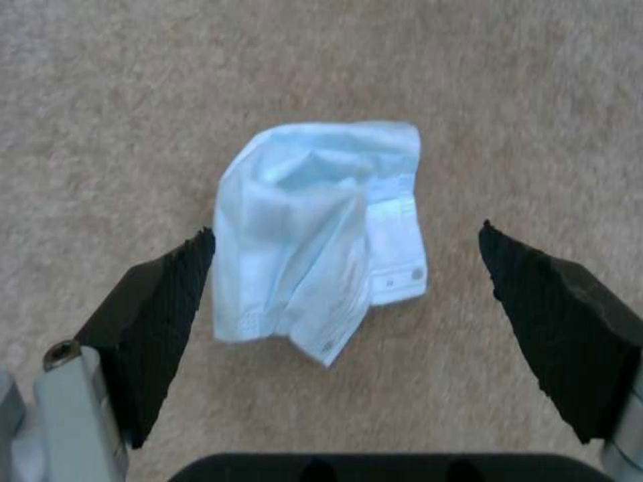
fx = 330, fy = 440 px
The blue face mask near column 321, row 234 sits 15 cm from the camera.
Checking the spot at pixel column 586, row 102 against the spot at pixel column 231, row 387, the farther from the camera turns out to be the spot at pixel column 586, row 102.
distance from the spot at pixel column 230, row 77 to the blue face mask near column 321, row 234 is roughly 10 cm
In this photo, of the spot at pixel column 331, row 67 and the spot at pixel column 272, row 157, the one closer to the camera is the spot at pixel column 272, row 157.
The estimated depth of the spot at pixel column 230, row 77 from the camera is 19 cm.
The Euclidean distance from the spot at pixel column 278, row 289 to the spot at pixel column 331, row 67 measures 11 cm.
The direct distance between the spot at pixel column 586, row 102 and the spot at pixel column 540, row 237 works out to 8 cm.
